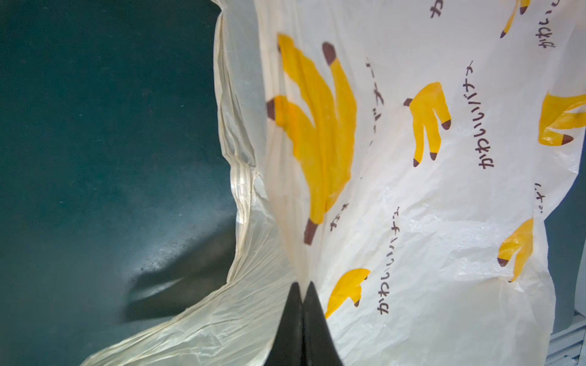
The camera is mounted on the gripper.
Q1. Would you say the spot at 488,318 is behind the spot at 234,174, depth-wise, from the camera's view? Return a boolean.
A1. true

Q2. Please verify whether the lens is less than 10 cm from the spot at 56,356. Return a boolean.
A2. false

Q3. Where along the depth axis is the spot at 441,223, counting from the camera?
A3. Roughly 17.5 cm.

Q4. Compute the depth of the spot at 425,164 in camera coordinates.
A4. Looks like 16.8 cm.

Q5. Give me the range from the camera to the spot at 235,257.
A5. I'd estimate 17.5 cm.

Q6. Let me know the depth of the spot at 138,258.
A6. Roughly 16.3 cm.

Q7. What is the Euclidean distance between the spot at 138,258 and the spot at 56,356?
A7. Roughly 9.6 cm.

